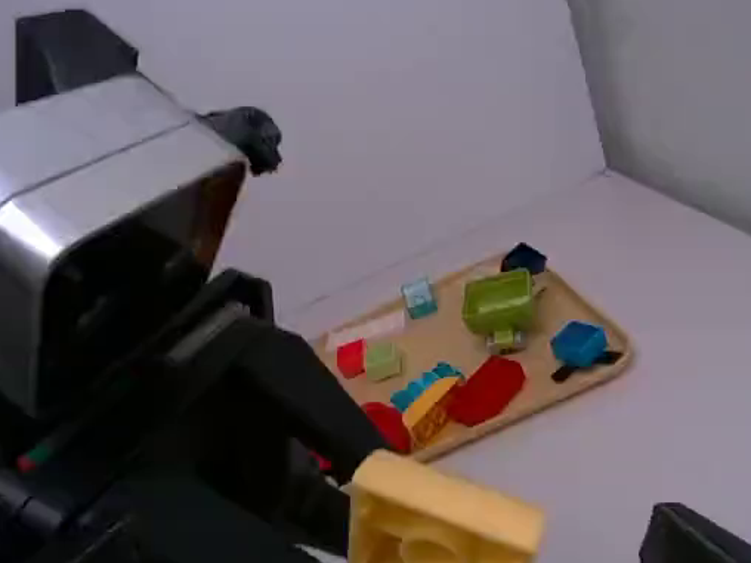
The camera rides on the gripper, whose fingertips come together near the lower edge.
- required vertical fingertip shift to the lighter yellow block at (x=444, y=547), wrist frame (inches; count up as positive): -0.2
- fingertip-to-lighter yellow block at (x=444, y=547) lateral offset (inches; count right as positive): 0.3
